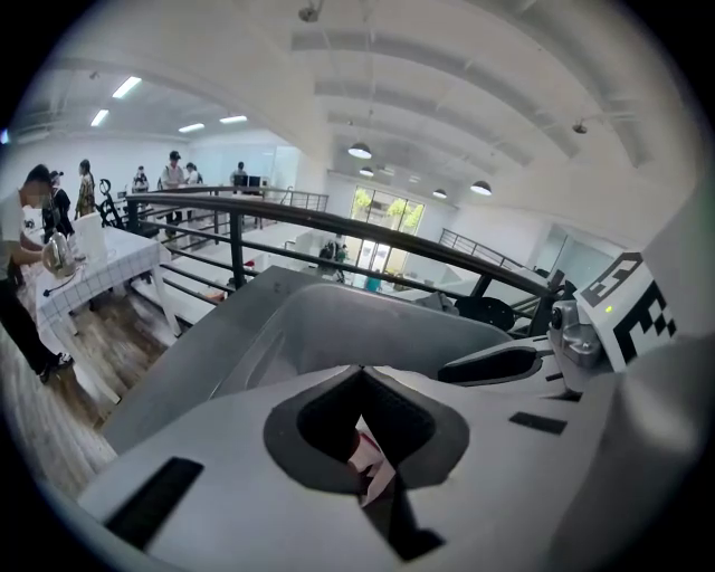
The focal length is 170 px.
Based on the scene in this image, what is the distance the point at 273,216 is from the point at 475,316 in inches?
43.22

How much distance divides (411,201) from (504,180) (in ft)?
11.203

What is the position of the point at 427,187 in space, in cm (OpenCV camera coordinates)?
(259.9, -368.1, 572.5)

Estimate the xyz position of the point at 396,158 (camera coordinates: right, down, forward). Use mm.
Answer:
(1295, -4449, 5140)

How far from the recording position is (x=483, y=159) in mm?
3503

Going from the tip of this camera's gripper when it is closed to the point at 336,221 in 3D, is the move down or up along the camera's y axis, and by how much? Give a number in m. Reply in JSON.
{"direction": "up", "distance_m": 0.334}

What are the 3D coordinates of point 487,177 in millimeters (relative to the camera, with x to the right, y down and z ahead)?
(4225, -3496, 4226)

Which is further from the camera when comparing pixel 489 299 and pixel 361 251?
pixel 361 251

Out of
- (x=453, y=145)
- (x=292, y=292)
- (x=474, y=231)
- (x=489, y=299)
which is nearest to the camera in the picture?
(x=292, y=292)

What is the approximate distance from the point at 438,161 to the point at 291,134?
459.7cm

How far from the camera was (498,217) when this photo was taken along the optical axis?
13.715ft

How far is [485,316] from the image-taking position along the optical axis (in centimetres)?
71.3

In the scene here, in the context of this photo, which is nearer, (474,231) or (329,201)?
(474,231)

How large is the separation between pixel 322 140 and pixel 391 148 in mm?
2304

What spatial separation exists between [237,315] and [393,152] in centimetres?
670.7

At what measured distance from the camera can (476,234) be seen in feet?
16.669

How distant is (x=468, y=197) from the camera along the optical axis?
18.183 feet

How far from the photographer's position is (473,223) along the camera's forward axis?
534.0 centimetres

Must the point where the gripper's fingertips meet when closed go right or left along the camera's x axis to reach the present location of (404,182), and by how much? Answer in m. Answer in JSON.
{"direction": "right", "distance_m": 1.720}

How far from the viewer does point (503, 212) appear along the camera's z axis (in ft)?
13.191

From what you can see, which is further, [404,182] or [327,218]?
[404,182]

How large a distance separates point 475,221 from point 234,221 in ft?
22.619

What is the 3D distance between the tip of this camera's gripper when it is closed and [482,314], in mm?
861

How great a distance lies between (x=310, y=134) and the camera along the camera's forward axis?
11.271 feet

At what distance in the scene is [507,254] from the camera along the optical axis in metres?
3.692

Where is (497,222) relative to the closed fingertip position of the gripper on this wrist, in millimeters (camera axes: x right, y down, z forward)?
(4272, -1913, 4100)

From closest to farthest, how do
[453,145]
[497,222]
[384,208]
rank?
[453,145]
[497,222]
[384,208]
